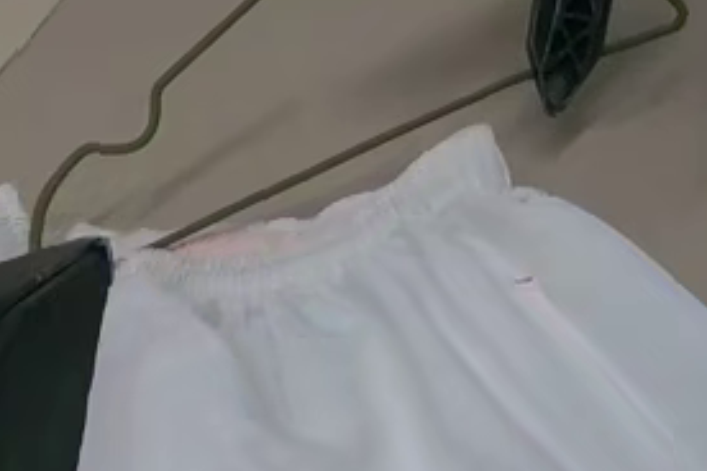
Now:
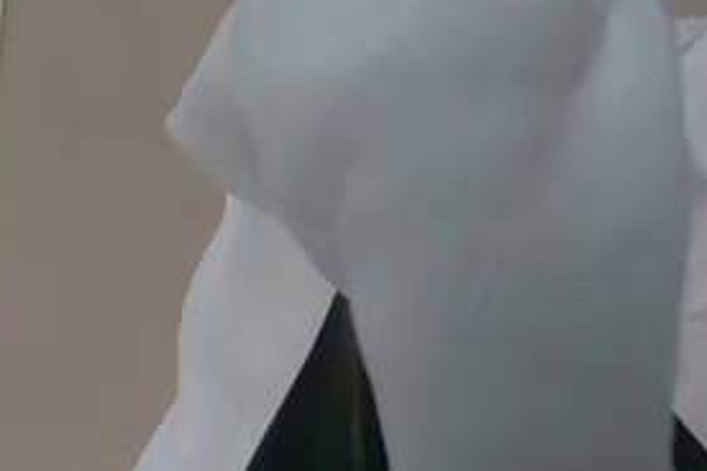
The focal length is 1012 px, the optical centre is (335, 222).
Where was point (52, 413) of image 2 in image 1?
out of view
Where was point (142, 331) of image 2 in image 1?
out of view
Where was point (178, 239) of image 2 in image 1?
out of view
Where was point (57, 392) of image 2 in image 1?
out of view
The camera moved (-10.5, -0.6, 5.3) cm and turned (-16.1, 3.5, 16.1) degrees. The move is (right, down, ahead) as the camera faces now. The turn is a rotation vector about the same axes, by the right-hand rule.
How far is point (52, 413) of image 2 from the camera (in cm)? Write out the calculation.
Match in image 1: out of view, so can't triangulate
Estimated depth ≈ 28.4 cm
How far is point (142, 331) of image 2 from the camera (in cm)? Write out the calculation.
Match in image 1: out of view, so can't triangulate
Estimated depth ≈ 28.8 cm
